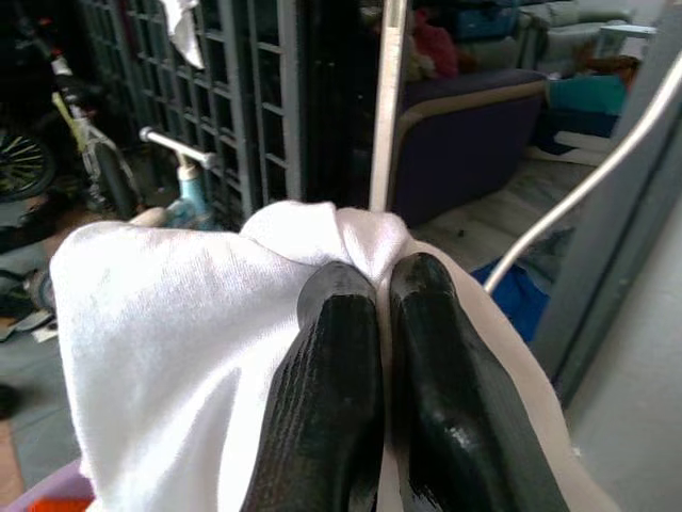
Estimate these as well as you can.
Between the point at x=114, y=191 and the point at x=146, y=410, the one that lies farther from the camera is the point at x=114, y=191.
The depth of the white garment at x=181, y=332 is 10.0 centimetres.
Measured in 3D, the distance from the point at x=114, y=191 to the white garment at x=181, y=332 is 125.8 centimetres.
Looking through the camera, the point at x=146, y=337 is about 10.0 centimetres away.
